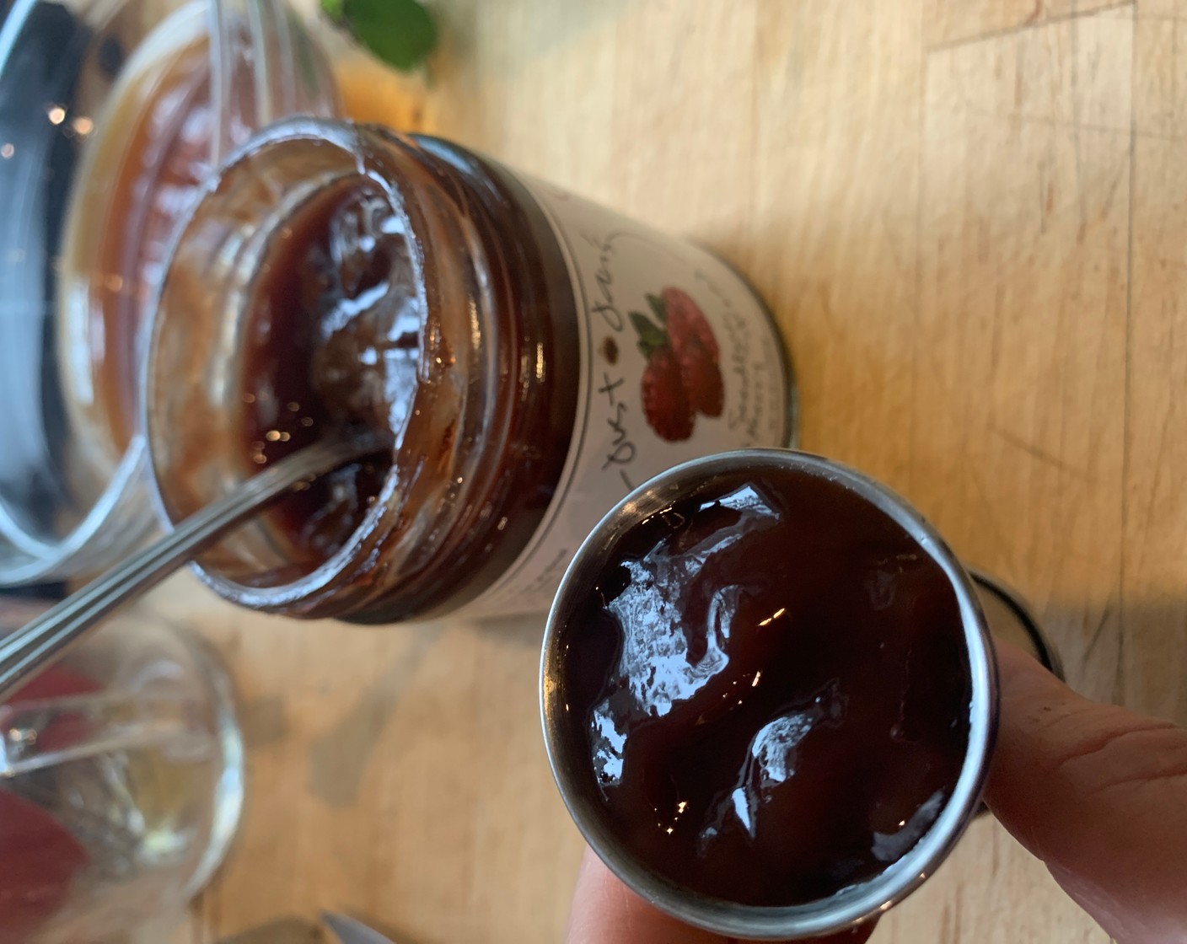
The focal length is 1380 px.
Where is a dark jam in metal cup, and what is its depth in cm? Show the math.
Location: (765, 689)
Edges: (754, 450), (776, 931)
Apparent size = sqrt((776 - 754)^2 + (931 - 450)^2) = 482 px
True size: about 4.9 cm
Depth = focal length * true size / apparent size = 1380 * 4.9 / 482 = 14.0 cm
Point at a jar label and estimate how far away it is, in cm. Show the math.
Location: (643, 378)
Edges: (544, 609), (693, 246)
Apparent size = sqrt((693 - 544)^2 + (609 - 246)^2) = 392 px
True size: about 5.1 cm
Depth = focal length * true size / apparent size = 1380 * 5.1 / 392 = 18.0 cm
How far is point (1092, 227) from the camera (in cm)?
17.6
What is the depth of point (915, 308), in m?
0.189
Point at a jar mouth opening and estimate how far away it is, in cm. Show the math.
Location: (234, 365)
Edges: (255, 607), (273, 126)
Apparent size = sqrt((273 - 255)^2 + (607 - 126)^2) = 481 px
True size: about 6.7 cm
Depth = focal length * true size / apparent size = 1380 * 6.7 / 481 = 19.2 cm
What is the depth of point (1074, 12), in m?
0.177
